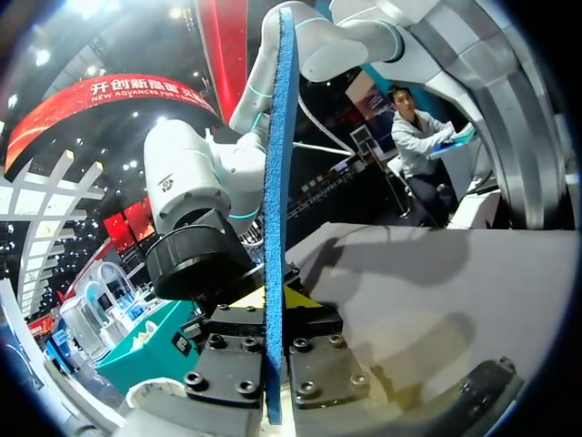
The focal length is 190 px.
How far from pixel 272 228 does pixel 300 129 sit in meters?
2.78

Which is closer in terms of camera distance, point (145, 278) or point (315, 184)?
point (315, 184)

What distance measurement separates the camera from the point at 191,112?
4.26 m

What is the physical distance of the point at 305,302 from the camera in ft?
0.30

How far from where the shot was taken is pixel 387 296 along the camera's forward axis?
0.850 ft

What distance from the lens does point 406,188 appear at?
134.8 centimetres

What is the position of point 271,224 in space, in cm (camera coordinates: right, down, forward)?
(-0.5, 0.2, 7.1)

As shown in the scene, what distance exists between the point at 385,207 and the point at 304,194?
47.71 inches

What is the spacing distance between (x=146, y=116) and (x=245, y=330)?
5.50 meters

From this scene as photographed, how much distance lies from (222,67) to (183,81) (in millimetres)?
1322

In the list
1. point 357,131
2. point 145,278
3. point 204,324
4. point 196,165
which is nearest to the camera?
point 204,324

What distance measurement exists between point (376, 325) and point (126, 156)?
6277 millimetres

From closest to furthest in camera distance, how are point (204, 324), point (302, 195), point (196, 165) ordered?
point (204, 324), point (196, 165), point (302, 195)

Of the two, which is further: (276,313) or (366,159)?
(366,159)

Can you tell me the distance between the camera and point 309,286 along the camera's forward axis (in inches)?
18.33

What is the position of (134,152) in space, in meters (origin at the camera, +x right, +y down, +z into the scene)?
(-4.337, -1.887, 4.054)

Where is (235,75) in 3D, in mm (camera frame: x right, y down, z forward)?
(-1095, -3154, 3296)

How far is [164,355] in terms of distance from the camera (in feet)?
0.86

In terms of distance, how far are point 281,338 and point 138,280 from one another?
6485mm

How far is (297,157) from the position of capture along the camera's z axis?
243.4cm

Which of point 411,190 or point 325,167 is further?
point 325,167

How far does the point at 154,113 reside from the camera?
11.530 feet

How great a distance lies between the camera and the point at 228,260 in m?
0.13
